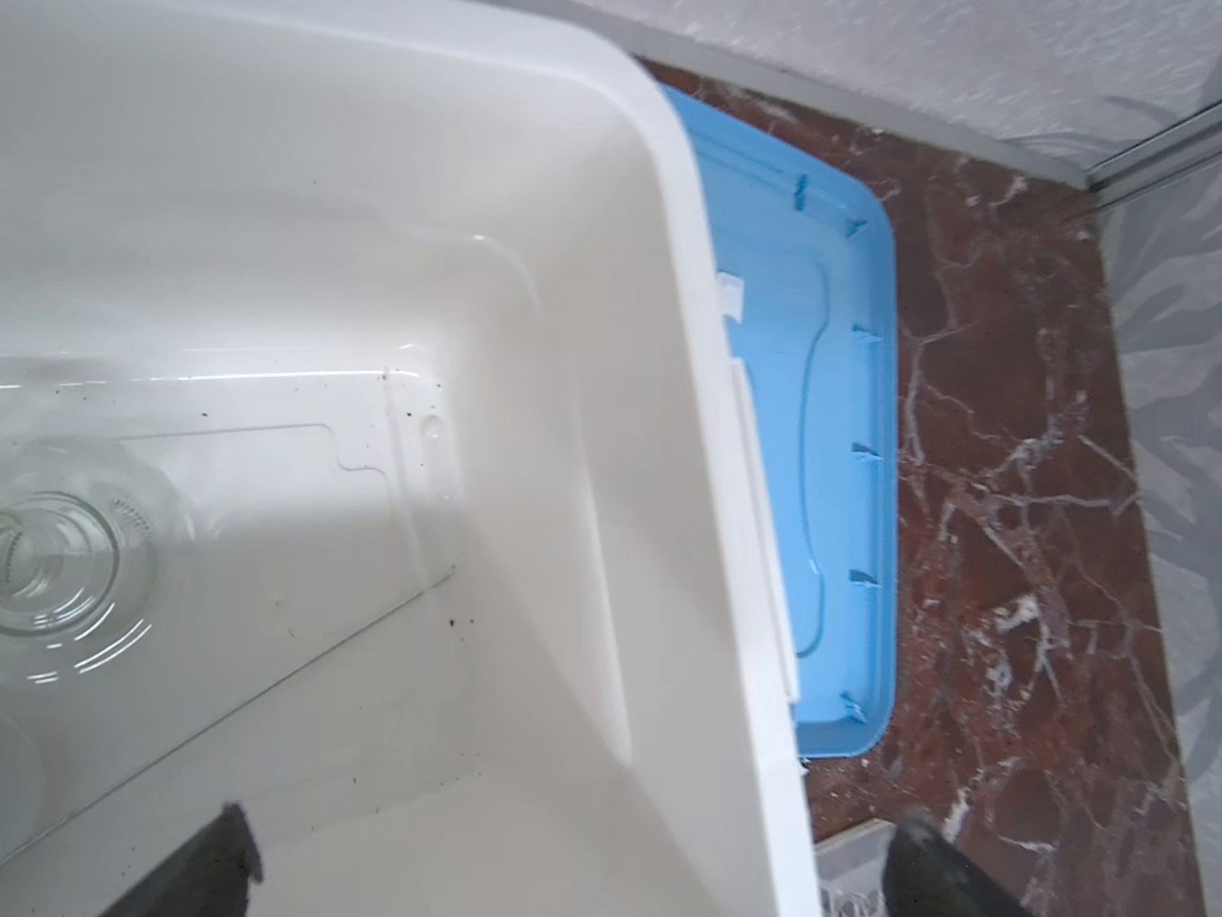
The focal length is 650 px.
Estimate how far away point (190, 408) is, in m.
0.262
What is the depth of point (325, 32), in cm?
12.9
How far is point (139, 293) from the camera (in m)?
0.208
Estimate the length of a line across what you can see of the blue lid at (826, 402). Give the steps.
True size ≈ 33.1 cm
Endpoints: (774, 138), (889, 714)
Size in the image = sqrt((889 - 774)^2 + (714 - 138)^2) = 587 px
